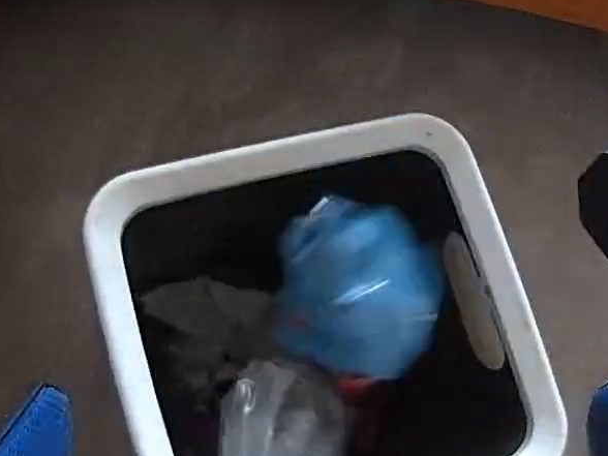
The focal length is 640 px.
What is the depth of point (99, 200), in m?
0.295
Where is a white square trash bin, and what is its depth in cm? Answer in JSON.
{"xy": [474, 422], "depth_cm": 36.3}
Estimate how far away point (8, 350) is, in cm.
52.7
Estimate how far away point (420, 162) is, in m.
0.353
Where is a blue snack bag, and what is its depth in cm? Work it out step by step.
Location: (359, 301)
Opposite edges: (339, 373), (374, 208)
Size in pixels = √((374 − 339)² + (373 − 208)²) = 169 px
Physical size ≈ 8.7 cm
Distance = focal length × physical size ÷ size in pixels = 640 × 8.7 ÷ 169 = 32.9 cm
